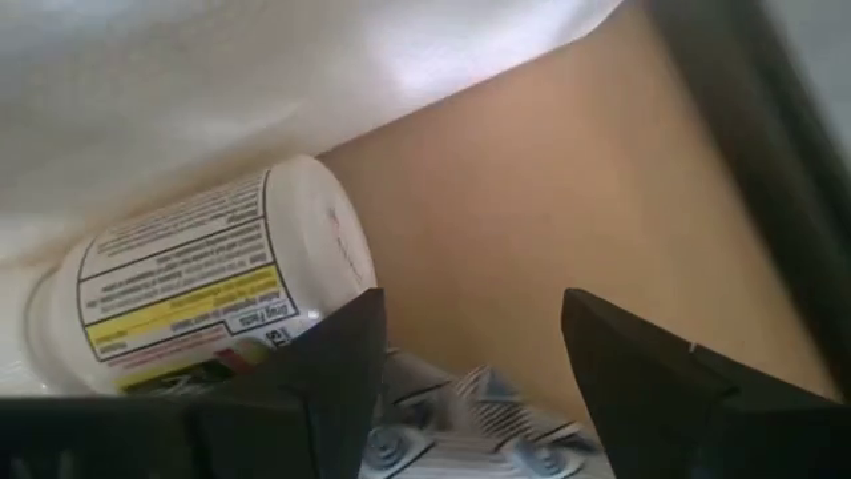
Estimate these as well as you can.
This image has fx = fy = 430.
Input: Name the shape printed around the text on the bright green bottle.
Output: The bottle is white, not bright green.
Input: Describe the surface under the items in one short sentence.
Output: The items are on a plain tan or light brown surface.
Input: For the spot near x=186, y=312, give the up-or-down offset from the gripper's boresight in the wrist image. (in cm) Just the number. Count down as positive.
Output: -0.8
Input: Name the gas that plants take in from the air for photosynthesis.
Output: Carbon dioxide
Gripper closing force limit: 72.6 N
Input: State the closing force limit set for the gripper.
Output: 72.6 N
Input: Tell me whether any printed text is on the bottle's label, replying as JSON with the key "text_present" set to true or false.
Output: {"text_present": true}
